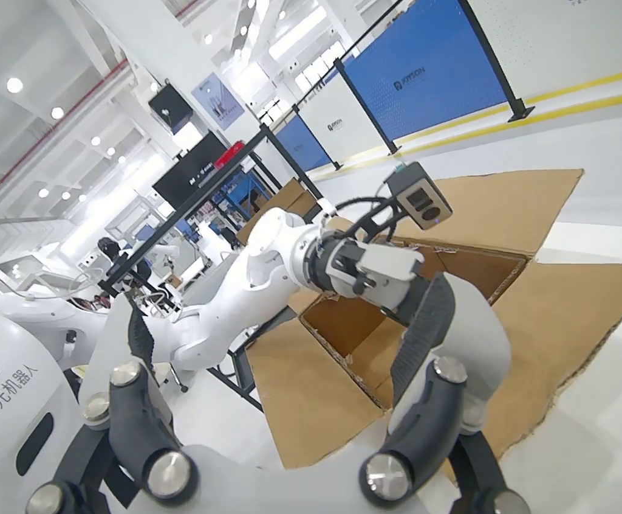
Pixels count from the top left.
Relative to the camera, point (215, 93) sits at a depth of 3.5 m.
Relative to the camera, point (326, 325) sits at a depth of 0.6 m.
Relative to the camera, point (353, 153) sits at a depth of 3.1 m.
